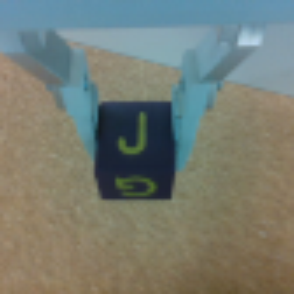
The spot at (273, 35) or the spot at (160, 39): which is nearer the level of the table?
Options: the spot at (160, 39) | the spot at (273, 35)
the spot at (160, 39)
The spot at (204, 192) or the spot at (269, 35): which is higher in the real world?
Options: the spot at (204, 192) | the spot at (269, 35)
the spot at (269, 35)
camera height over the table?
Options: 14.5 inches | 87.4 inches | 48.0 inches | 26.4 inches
14.5 inches
